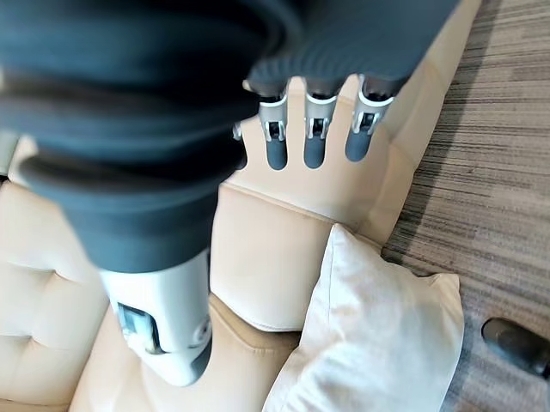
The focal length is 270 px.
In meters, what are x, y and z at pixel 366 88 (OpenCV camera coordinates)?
(0.041, -0.051, 0.107)

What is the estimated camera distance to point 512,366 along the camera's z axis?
456mm

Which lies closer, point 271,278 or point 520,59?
point 271,278

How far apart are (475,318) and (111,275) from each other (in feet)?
2.120

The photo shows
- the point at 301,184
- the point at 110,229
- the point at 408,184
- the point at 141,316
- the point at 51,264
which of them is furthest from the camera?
the point at 51,264

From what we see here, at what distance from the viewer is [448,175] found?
1.959 ft

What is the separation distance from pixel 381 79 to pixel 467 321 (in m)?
0.607

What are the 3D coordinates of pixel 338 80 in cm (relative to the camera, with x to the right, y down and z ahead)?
(2.3, -4.2, 8.2)

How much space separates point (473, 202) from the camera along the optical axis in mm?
556

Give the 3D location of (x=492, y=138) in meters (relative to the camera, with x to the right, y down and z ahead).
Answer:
(0.479, -0.167, 0.562)

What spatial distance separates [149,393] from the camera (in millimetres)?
499

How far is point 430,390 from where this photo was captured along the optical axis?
1.334ft

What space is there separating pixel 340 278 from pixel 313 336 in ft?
0.279

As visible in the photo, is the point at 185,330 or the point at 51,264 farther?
the point at 51,264

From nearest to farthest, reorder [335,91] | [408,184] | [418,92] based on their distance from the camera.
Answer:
[335,91] < [418,92] < [408,184]

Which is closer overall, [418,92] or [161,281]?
[161,281]

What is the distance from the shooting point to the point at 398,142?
1.542ft

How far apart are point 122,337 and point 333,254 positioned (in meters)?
0.566

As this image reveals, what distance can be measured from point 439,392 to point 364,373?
0.730ft

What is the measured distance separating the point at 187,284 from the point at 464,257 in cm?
63.2

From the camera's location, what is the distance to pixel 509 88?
22.19 inches

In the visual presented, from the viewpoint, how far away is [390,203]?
20.93 inches

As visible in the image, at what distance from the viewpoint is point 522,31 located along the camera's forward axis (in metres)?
0.568
